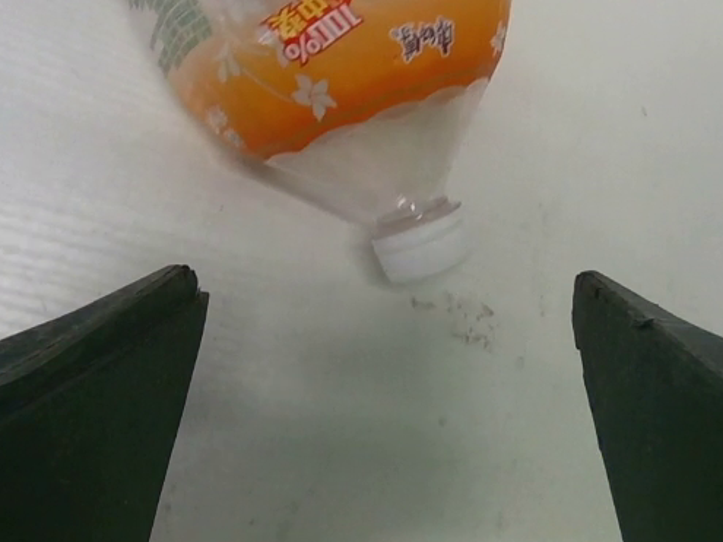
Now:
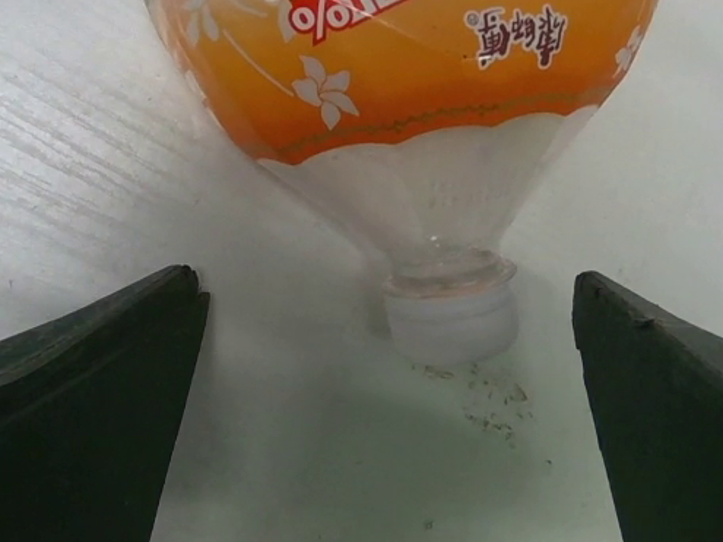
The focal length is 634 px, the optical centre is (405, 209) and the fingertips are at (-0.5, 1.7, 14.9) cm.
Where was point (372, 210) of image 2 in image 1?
[356, 173]
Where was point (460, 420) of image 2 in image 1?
[447, 338]
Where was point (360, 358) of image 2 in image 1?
[357, 304]
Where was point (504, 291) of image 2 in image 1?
[455, 217]
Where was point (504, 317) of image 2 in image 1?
[458, 237]
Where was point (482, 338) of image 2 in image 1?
[448, 254]
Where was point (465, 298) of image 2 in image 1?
[427, 226]
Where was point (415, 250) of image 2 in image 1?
[388, 205]
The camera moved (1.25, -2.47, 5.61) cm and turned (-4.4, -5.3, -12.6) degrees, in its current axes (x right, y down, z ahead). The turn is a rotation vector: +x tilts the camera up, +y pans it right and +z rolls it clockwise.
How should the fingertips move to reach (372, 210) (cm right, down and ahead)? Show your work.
Match in image 1: (356, 173)
Lens distortion: small
With the camera's turn undone = (356, 173) rotated by (4.4, 5.3, 12.6) degrees = (429, 121)
Shift in y = 121 − 210 = -89 px
Pixels from centre = 121 − 209 = -88 px
Depth = (focal length × move down − pixels from centre × move ahead) / shift = (634 × (-2.47) − (-88) × 5.61) / (-89) = (-1565.98 − (-493.68)) / (-89) = -1072.3 / (-89) = 12.0 cm
Right of the camera = (x − centre x) × depth / focal length = (372 − 405) × 12.0 / 634 = -0.6 cm
Down from the camera = (y − centre y) × depth / focal length = (210 − 209) × 12.0 / 634 = 0.0 cm
From the fingertips = (right, down, depth) − fingertips = (-0.6, 0.0, 12.0) − (-0.5, 1.7, 14.9) = (-0.1, -1.7, -2.9) cm
Between the fingers? no
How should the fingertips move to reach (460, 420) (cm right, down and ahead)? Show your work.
Match in image 1: (447, 338)
Lens distortion: small
With the camera's turn undone = (447, 338) rotated by (4.4, 5.3, 12.6) degrees = (481, 302)
Shift in y = 302 − 420 = -118 px
Pixels from centre = 302 − 209 = 93 px
Depth = (focal length × move down − pixels from centre × move ahead) / shift = (634 × (-2.47) − 93 × 5.61) / (-118) = (-1565.98 − 521.73) / (-118) = -2087.71 / (-118) = 17.7 cm
Right of the camera = (x − centre x) × depth / focal length = (460 − 405) × 17.7 / 634 = 1.5 cm
Down from the camera = (y − centre y) × depth / focal length = (420 − 209) × 17.7 / 634 = 5.9 cm
From the fingertips = (right, down, depth) − fingertips = (1.5, 5.9, 17.7) − (-0.5, 1.7, 14.9) = (2.0, 4.2, 2.8) cm
Between the fingers? no
